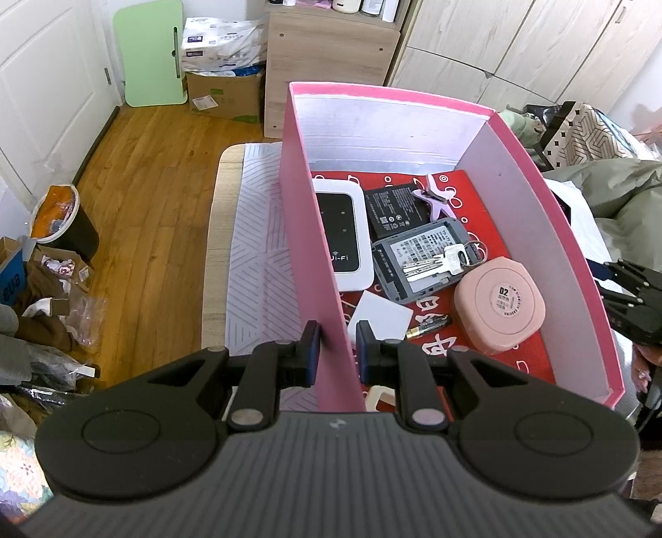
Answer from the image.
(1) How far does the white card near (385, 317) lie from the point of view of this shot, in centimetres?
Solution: 21.7
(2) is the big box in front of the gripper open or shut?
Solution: it's open at the top, so you can see what's inside.
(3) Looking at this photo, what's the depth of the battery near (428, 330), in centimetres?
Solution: 23.2
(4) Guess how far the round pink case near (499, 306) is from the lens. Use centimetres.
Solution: 21.4
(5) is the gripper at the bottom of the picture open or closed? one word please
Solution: open
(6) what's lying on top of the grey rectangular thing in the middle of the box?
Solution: it's a bunch of metal keys.
